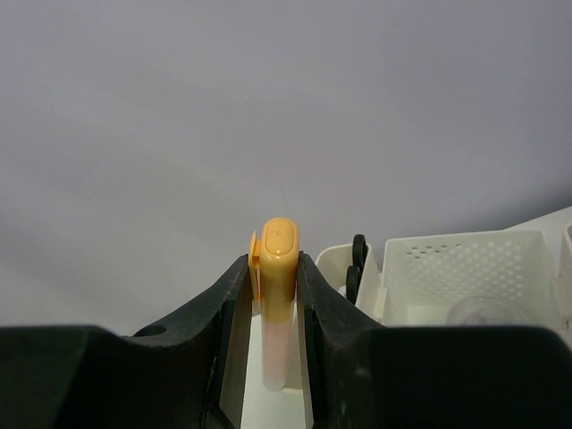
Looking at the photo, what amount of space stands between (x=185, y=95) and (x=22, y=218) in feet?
0.743

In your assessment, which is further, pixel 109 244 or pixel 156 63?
pixel 109 244

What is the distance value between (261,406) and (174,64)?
332 mm

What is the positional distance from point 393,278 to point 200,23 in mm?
270

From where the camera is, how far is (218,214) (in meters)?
0.382

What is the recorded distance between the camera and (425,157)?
1.188 feet

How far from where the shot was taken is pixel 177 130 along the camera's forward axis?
327mm

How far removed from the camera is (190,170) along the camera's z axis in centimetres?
35.1

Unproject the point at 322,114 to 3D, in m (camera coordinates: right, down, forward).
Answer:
(0.032, -0.095, 0.329)

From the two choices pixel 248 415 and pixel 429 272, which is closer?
pixel 429 272

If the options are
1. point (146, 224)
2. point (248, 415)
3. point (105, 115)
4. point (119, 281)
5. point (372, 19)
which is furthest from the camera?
point (119, 281)

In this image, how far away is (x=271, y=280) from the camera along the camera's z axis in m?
0.131

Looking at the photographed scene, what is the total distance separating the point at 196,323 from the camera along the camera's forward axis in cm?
7.9

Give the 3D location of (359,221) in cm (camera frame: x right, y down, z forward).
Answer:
(8.1, 0.5, 40.0)

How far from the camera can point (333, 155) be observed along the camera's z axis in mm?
354

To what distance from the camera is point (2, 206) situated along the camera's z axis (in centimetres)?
36.0

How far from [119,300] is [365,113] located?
14.56 inches

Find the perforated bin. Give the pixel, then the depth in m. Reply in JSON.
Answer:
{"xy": [465, 264], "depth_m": 0.307}
